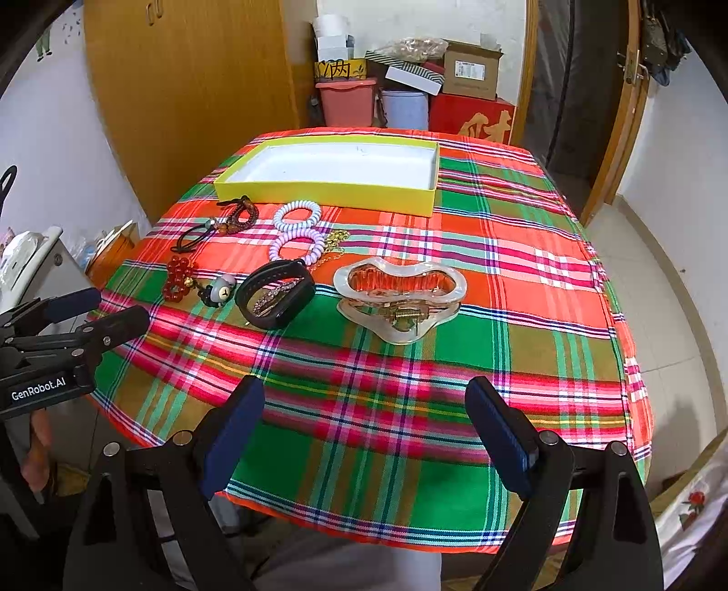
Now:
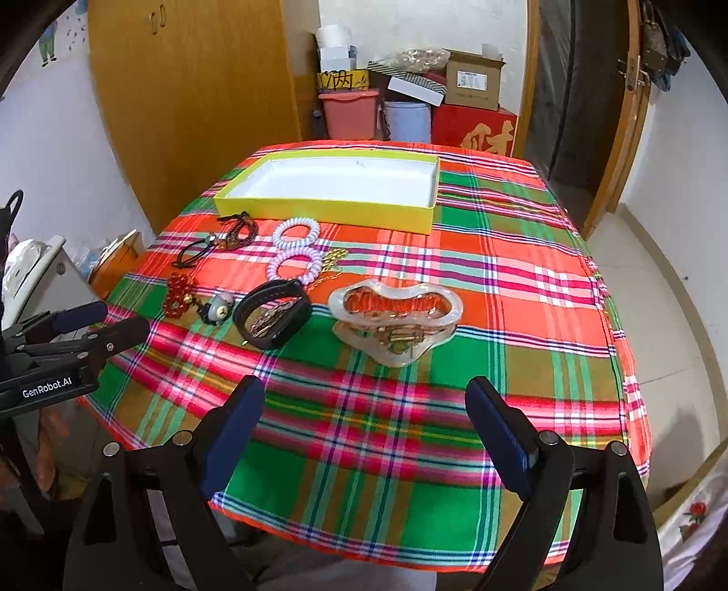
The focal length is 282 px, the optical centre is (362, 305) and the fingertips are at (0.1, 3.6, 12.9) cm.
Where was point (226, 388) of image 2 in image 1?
[229, 369]
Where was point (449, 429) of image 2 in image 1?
[455, 406]
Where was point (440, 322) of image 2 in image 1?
[444, 298]
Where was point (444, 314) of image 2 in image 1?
[448, 292]
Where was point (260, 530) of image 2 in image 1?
[265, 515]
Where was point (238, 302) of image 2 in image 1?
[240, 283]
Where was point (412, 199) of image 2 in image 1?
[413, 182]
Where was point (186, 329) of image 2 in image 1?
[187, 312]
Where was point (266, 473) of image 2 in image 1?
[272, 455]
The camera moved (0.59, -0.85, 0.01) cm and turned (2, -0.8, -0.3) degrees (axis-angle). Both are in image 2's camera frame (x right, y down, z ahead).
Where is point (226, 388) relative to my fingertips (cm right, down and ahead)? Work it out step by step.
Same point in image 1: (229, 369)
Lens distortion: too large to triangulate
Estimated depth ≈ 18.1 cm
Right of the camera ≈ -9.8 cm
Down from the camera ≈ 6.0 cm
Offset = (right, down, depth) − fingertips = (-9.8, 6.0, 18.1) − (0.1, 3.6, 12.9) = (-9.9, 2.4, 5.2) cm
Is that point where the fingertips would close? no
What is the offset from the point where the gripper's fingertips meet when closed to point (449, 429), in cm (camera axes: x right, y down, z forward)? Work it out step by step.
Same point in image 1: (455, 406)
Lens distortion: too large to triangulate
Estimated depth ≈ 15.5 cm
Right of the camera ≈ 5.3 cm
Down from the camera ≈ 7.6 cm
Offset = (right, down, depth) − fingertips = (5.3, 7.6, 15.5) − (0.1, 3.6, 12.9) = (5.2, 4.0, 2.6) cm
Is that point where the fingertips would close? no
